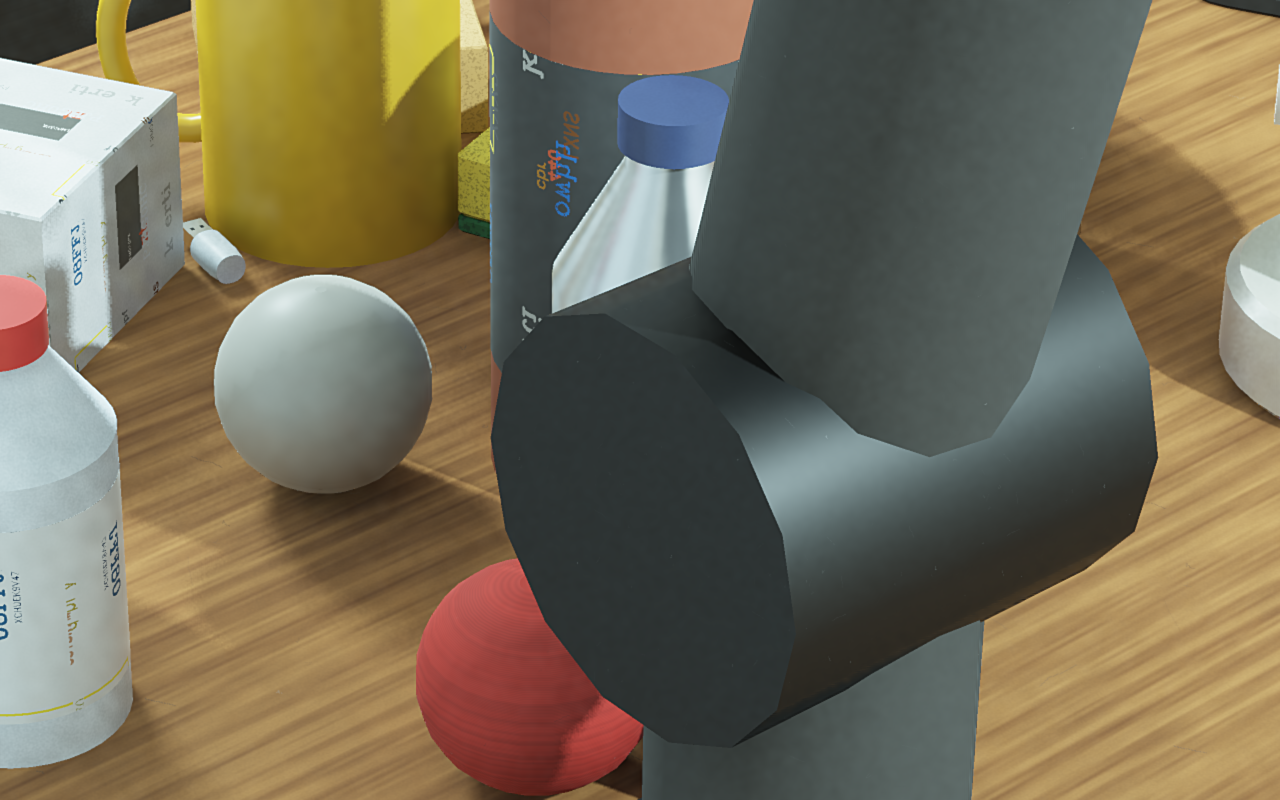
Which is more close to camera, the spot at pixel 1085,535 or the ball at 323,384? Answer: spot at pixel 1085,535
What distance is the plug at 213,251 from the camera at (cm)? Digits only. Answer: 136
Is the spot at pixel 578,754 set back farther from the camera than the spot at pixel 313,136? Answer yes or no. Answer: no
Need to know the nearer one: the spot at pixel 48,230 or the spot at pixel 649,684. Answer: spot at pixel 649,684
how far away is the spot at pixel 29,266 from the plug at 213,251
Use cm. Digits only. Answer: 10
Determine the distance from the spot at pixel 649,684 to the spot at pixel 1085,535. Use cm. Digits only. Answer: 11
